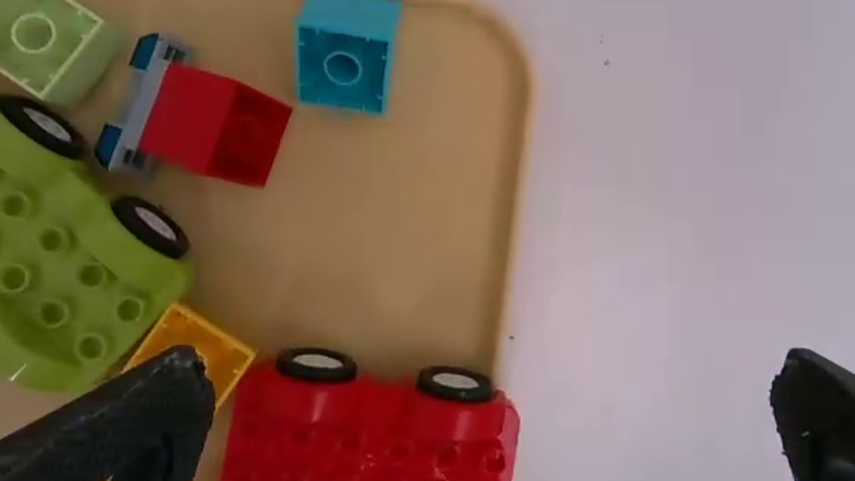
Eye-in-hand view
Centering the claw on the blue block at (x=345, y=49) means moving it 49 mm left and 20 mm up.
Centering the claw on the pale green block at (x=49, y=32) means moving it 145 mm left and 28 mm up.
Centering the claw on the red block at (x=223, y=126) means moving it 87 mm left and 0 mm up.
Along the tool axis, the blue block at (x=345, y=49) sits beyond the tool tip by 130 mm.
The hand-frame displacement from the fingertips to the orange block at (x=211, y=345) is 93 mm left, 68 mm down and 81 mm forward.
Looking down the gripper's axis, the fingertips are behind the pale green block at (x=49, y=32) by 123 mm.
